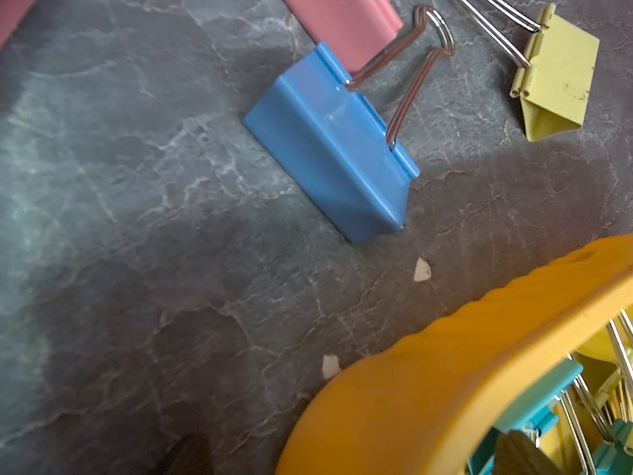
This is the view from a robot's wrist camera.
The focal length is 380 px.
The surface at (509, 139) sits 174 mm from the camera.
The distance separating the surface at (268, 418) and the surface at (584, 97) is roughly 181 mm.
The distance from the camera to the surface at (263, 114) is 107 mm.
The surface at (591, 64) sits 169 mm from the camera.
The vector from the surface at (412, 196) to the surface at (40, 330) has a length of 115 mm.
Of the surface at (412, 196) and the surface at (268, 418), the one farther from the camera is the surface at (412, 196).
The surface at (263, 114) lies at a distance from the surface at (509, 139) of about 127 mm.
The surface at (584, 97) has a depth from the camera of 163 mm.
